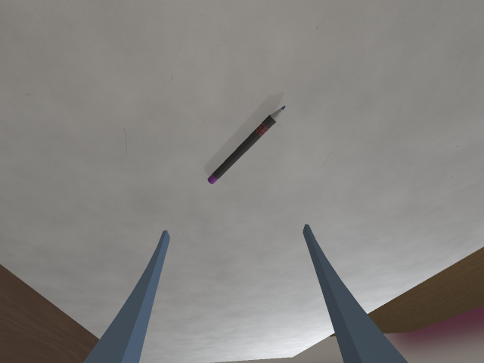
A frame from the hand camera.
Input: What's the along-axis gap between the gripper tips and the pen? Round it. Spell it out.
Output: Six centimetres
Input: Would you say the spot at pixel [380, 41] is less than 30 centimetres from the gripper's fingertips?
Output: Yes
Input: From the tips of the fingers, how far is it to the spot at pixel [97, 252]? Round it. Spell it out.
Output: Twenty-five centimetres
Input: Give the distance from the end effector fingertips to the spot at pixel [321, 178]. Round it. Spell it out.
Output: Twelve centimetres
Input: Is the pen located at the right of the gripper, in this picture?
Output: Yes
